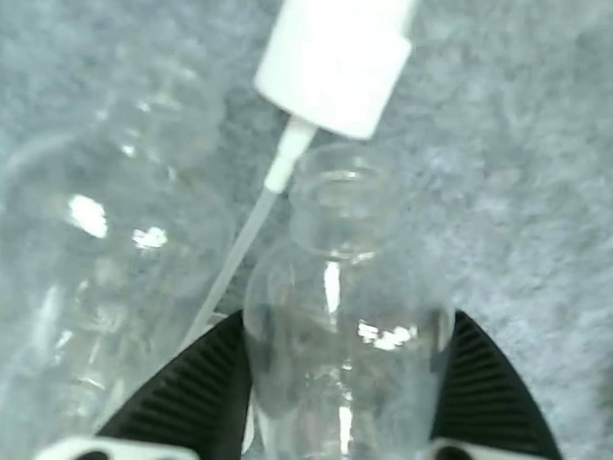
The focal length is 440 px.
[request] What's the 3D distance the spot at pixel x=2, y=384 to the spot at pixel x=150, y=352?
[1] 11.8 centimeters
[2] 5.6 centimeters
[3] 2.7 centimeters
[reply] [2] 5.6 centimeters
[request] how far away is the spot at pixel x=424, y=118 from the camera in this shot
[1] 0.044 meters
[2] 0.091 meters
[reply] [2] 0.091 meters
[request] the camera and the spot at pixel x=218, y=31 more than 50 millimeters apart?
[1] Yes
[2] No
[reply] [1] Yes
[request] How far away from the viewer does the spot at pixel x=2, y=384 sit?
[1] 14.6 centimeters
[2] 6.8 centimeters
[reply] [1] 14.6 centimeters
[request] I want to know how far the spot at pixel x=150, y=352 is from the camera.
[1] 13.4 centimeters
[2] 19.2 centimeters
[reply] [1] 13.4 centimeters
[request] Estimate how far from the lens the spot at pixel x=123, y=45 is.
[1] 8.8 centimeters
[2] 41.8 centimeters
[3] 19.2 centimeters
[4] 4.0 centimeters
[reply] [1] 8.8 centimeters
